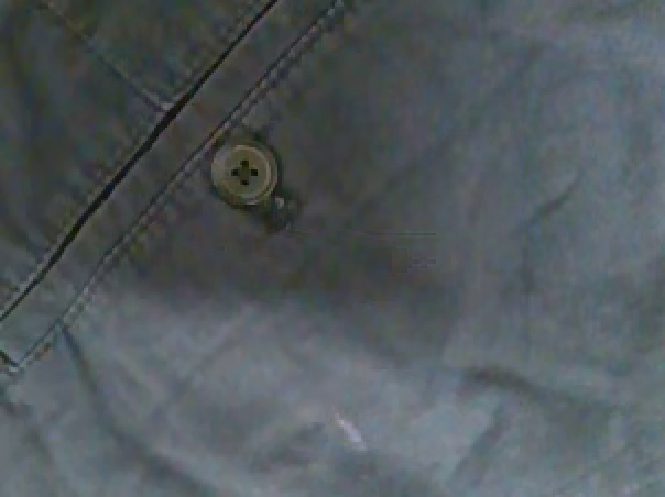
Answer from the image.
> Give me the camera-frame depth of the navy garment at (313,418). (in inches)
6.5 in
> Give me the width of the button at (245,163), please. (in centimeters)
1.5 cm
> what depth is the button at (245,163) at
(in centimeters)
16.4 cm
